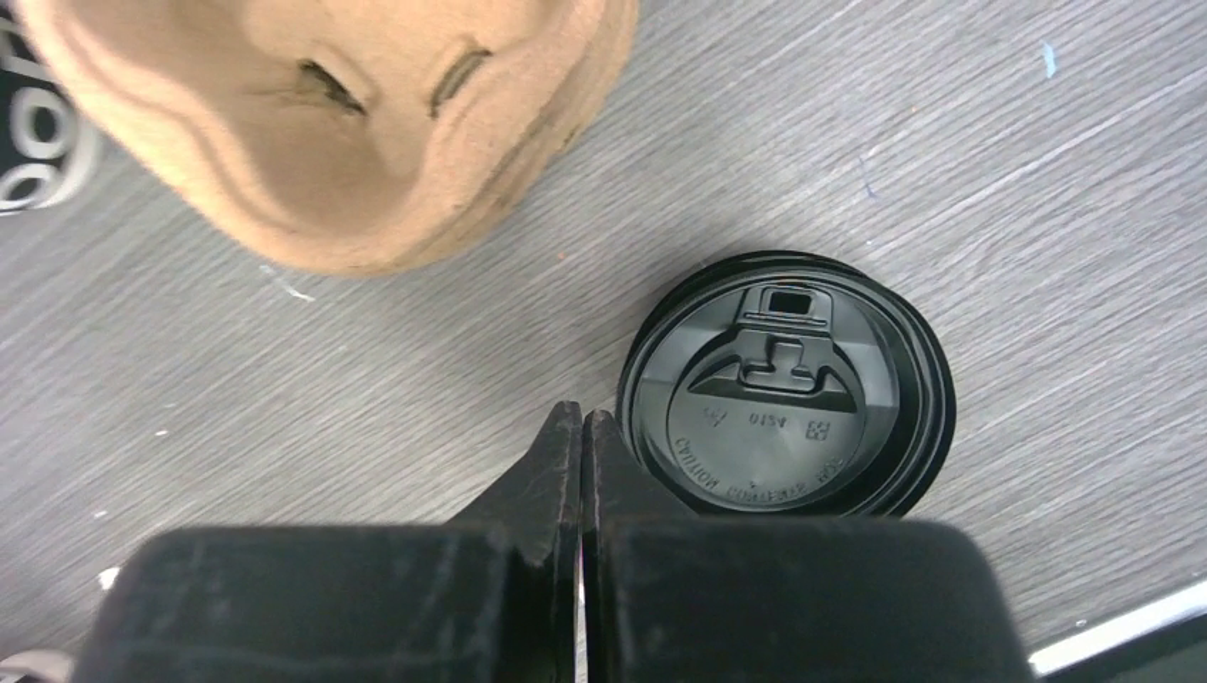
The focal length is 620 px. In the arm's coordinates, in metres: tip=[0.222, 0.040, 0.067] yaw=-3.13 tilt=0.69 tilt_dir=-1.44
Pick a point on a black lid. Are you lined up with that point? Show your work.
Black lid: at (786, 401)
Going straight down, the gripper lands at: (603, 370)
Gap right in the image ≈ 0.056 m
Gap up in the image ≈ -0.005 m
Image right, in the arm's axes = (cos(yaw), sin(yaw)) = (cos(-3.13), sin(-3.13)) = (-1.000, -0.012)
Image up, in the arm's axes = (-sin(yaw), cos(yaw)) = (0.012, -1.000)
Move = gap right × image right + gap up × image up = 0.056 × (-1.000, -0.012) + (-0.005) × (0.012, -1.000) = (-0.056, 0.004) m
Target = tip + move = (0.222, 0.040) + (-0.056, 0.004) = (0.166, 0.044) m
Length of the move = √((-0.056)² + 0.004²) = 0.056 m
Lined up (within 0.02 m)? 0.056 ≥ 0.02, so no
